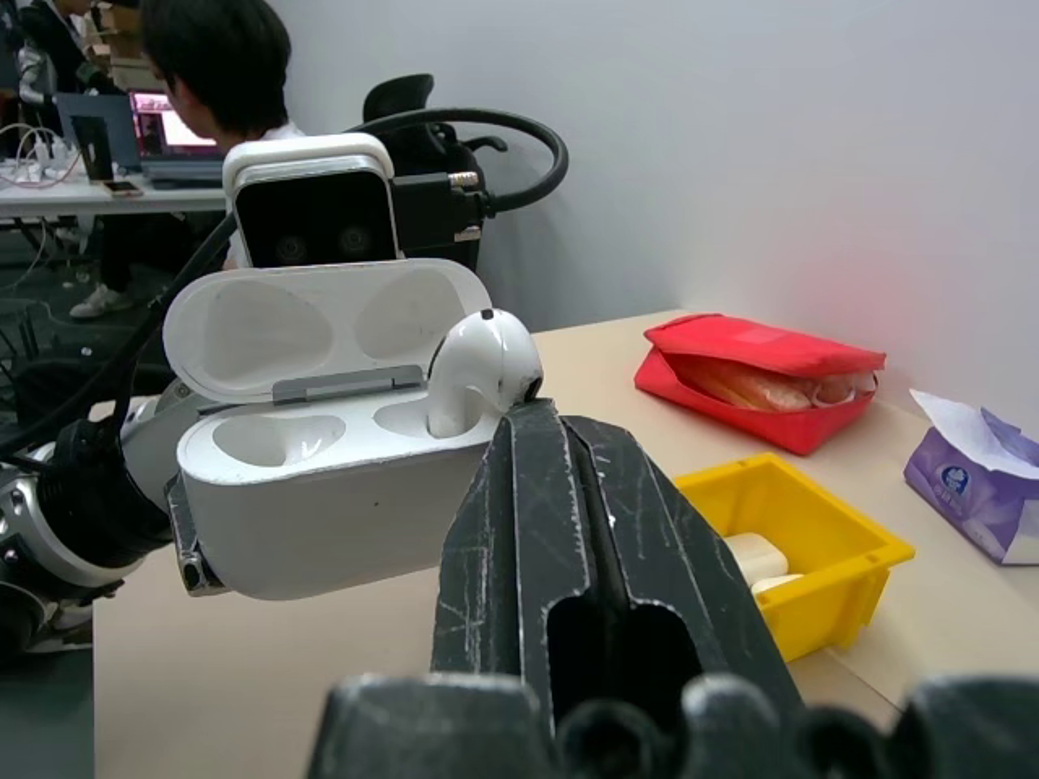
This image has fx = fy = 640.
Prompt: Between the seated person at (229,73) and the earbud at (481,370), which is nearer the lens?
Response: the earbud

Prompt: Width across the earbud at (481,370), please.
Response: about 1.5 centimetres

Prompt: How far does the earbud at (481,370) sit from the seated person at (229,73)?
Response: about 102.7 centimetres

